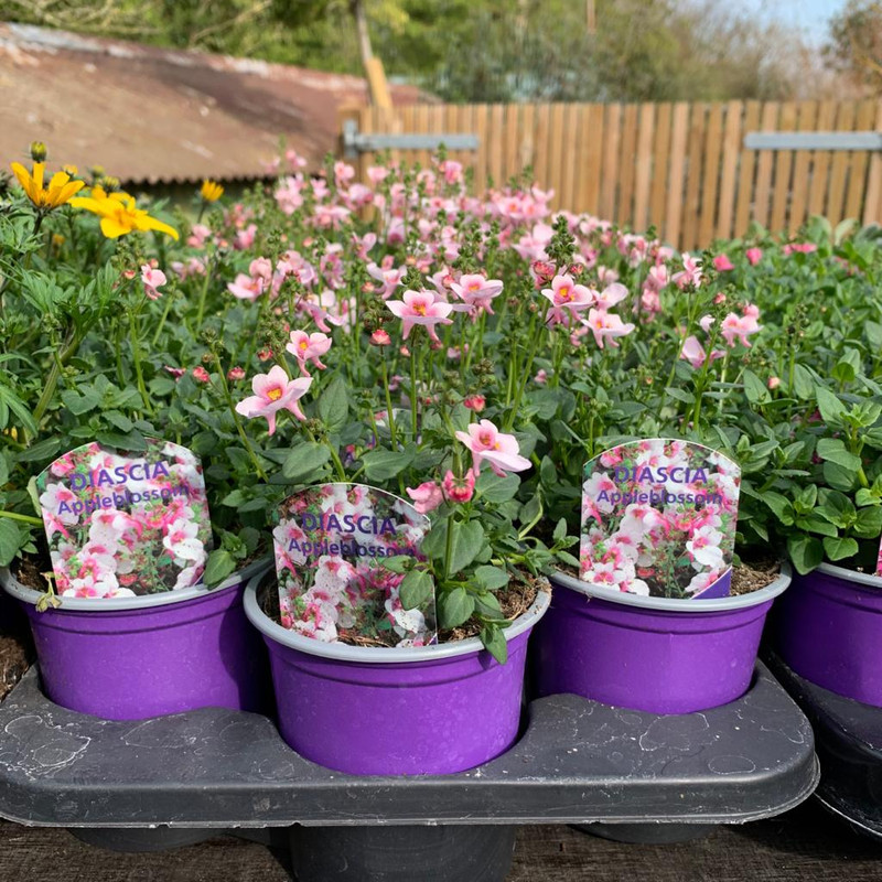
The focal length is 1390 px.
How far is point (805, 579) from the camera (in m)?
0.691
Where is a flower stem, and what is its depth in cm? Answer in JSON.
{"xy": [238, 420], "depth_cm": 64.9}
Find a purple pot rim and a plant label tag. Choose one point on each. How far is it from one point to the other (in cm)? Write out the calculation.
Purple pot rim: at (385, 651), depth ≈ 59.4 cm
Plant label tag: at (125, 519), depth ≈ 65.0 cm
Difference in the image plane ≈ 13.5 cm
Depth difference = 65.0 - 59.4 = 5.6 cm
Distance = √(difference in the image plane² + depth difference²) = √(13.5² + 5.6²) = 14.6 cm
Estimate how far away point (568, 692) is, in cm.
68.4
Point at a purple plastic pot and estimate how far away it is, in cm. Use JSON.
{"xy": [395, 698], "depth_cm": 60.9}
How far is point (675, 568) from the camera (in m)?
0.650
